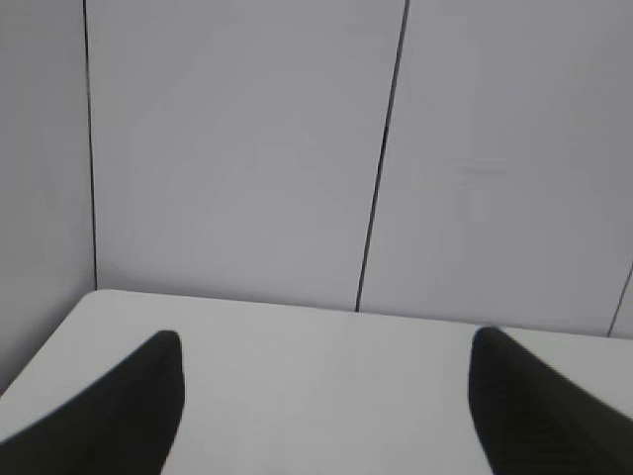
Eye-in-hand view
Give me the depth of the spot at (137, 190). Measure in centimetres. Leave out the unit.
59.1
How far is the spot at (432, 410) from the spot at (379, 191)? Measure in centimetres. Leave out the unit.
25.0
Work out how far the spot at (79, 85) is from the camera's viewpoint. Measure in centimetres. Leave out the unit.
53.9
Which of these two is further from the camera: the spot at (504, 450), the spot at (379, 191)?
spot at (379, 191)
